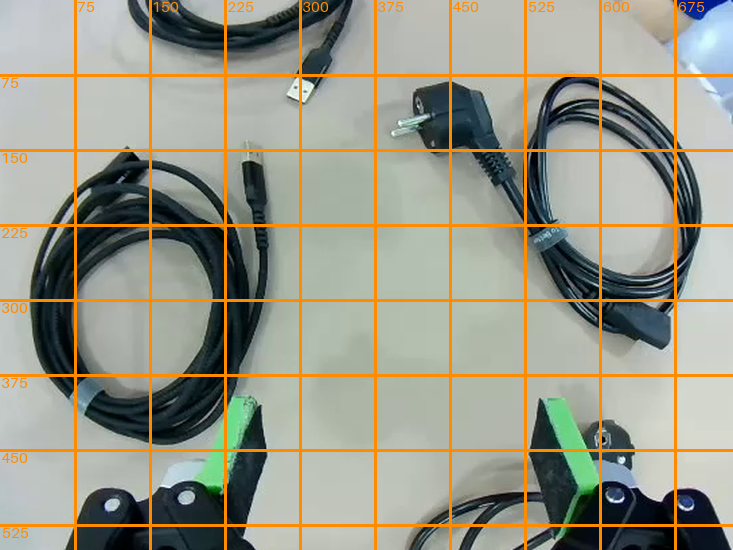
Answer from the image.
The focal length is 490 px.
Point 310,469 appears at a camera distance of 9.5 inches.
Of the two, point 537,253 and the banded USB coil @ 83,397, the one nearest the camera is the banded USB coil @ 83,397.
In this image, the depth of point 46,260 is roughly 9.1 inches.
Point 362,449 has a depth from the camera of 9.7 inches.
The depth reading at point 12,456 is 8.5 inches.
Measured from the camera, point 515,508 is 10.0 inches away.
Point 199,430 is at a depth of 9.1 inches.
